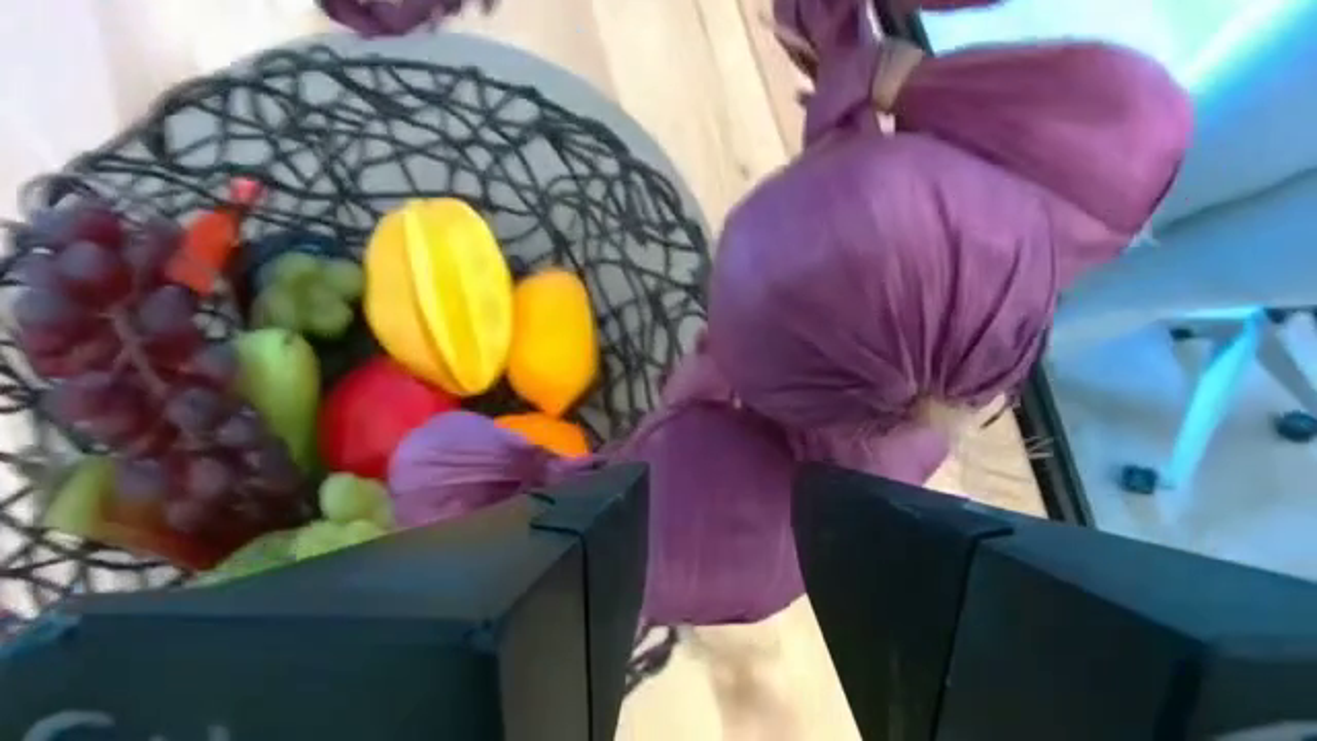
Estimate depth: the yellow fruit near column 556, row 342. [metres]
The distance between the lens and the yellow fruit near column 556, row 342 is 0.340m.
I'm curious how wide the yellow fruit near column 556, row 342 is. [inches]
The yellow fruit near column 556, row 342 has a width of 1.7in.
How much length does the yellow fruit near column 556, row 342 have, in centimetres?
The maximum extent of the yellow fruit near column 556, row 342 is roughly 7.6cm.
